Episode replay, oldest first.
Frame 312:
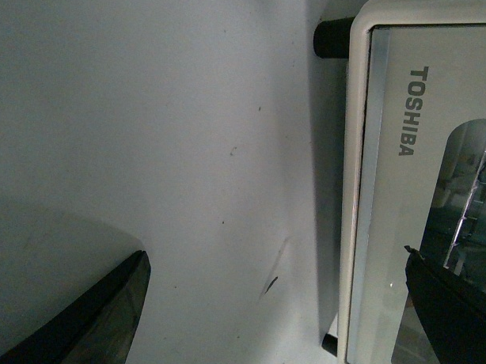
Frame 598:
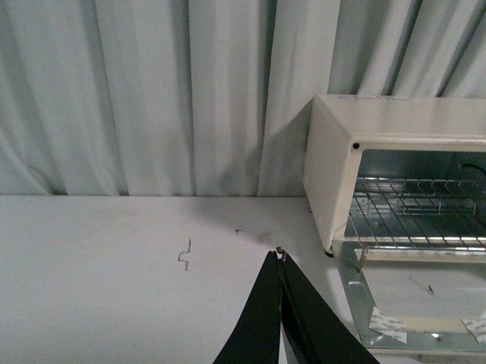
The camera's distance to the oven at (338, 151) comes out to forty centimetres.
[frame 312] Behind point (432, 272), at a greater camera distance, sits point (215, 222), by four centimetres.
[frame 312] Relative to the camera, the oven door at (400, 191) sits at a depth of fifteen centimetres.
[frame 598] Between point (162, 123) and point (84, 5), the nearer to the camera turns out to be point (84, 5).
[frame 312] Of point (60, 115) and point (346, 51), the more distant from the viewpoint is point (346, 51).
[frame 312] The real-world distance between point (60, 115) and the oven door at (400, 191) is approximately fourteen centimetres.
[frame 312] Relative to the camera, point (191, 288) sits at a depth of twelve centimetres.
